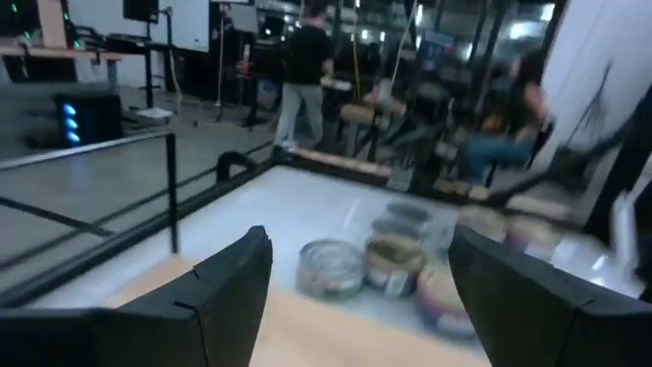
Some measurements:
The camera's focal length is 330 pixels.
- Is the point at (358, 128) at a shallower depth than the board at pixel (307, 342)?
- no
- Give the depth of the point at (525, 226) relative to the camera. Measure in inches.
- The camera is 22.5 inches from the point at (525, 226).
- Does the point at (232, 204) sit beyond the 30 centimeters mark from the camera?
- yes
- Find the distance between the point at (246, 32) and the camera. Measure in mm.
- 3911 millimeters from the camera.
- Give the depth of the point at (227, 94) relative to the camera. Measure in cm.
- Close to 431.0 centimeters.
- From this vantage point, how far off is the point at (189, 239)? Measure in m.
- Its depth is about 0.463 meters.
